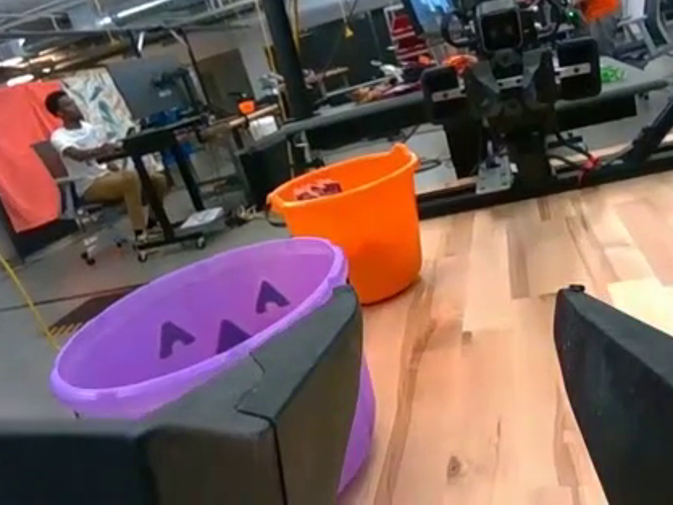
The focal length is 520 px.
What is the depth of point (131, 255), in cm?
441.2
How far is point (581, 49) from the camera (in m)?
0.546
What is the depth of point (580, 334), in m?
0.092
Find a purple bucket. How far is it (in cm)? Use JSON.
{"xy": [191, 321], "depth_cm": 39.0}
